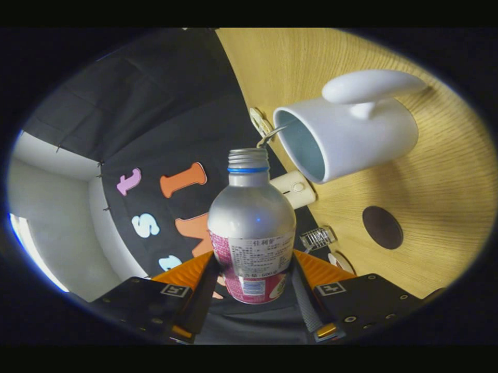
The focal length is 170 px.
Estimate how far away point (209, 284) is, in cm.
10.4
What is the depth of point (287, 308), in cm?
74.3
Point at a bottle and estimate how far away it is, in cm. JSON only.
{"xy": [251, 220], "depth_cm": 9.4}
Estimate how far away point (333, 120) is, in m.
0.068
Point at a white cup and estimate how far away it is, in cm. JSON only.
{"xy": [350, 131], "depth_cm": 6.8}
